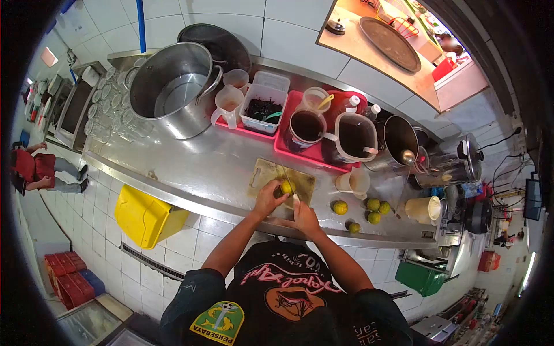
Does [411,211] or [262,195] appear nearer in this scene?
[262,195]

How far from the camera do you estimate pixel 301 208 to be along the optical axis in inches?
22.36

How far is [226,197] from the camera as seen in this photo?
641mm

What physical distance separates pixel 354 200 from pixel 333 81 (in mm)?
516

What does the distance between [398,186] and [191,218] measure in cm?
152.4

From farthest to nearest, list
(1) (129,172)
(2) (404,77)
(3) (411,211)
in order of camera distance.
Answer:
1. (3) (411,211)
2. (1) (129,172)
3. (2) (404,77)

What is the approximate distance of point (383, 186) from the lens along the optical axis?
2.468 feet

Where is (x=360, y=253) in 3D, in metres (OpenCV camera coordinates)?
(0.776, 0.840, 1.465)

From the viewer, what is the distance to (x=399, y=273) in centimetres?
144.8

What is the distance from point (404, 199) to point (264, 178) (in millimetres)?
706

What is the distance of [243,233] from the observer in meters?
0.483

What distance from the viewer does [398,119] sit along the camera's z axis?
2.054ft

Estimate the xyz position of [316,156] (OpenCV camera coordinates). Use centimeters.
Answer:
(14.3, -4.7, 70.9)

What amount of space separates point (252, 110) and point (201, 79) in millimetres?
267

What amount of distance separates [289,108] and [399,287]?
2.346m

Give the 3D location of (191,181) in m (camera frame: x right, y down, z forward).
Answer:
(-0.352, 0.051, 0.635)

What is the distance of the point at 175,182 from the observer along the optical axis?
0.617 meters

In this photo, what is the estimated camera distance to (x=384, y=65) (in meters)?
0.486

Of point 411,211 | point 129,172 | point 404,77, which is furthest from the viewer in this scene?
point 411,211

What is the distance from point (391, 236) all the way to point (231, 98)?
3.054 feet

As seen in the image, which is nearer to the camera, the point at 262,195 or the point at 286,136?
the point at 262,195

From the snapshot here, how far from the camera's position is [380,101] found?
637 millimetres
